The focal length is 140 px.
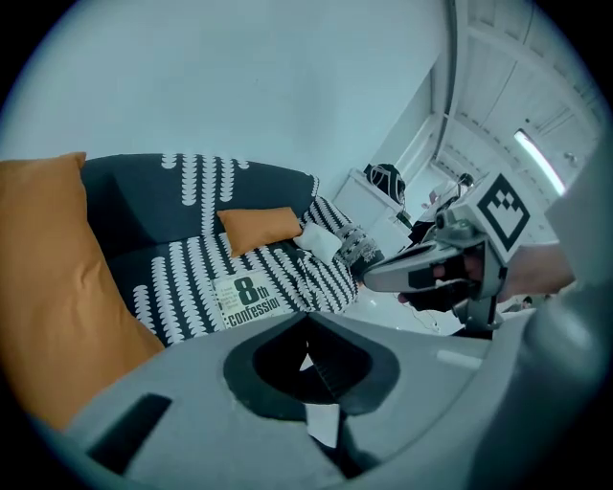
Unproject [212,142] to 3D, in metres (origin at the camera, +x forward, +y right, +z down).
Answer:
(0.379, -0.327, -0.344)

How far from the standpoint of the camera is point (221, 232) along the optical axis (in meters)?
0.565

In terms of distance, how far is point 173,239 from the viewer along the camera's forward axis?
416 millimetres

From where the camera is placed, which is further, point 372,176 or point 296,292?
point 372,176

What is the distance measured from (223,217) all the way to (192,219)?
0.383 ft

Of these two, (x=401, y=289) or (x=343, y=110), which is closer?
(x=401, y=289)

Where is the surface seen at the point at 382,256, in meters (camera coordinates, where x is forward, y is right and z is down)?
(0.756, 0.417, 0.074)

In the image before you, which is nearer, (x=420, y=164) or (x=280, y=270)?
(x=280, y=270)

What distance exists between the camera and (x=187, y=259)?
0.414m

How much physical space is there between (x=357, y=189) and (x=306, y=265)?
33.66 inches

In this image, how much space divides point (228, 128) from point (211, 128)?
0.198 ft

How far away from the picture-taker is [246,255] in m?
0.541

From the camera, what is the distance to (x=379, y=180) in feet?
3.641

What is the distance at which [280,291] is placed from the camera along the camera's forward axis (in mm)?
499

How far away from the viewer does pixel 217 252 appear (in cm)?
49.4

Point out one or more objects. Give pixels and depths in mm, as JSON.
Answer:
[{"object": "book", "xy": [251, 299], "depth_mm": 395}]

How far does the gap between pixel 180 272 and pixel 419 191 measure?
5143mm

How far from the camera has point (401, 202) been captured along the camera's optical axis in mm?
1086
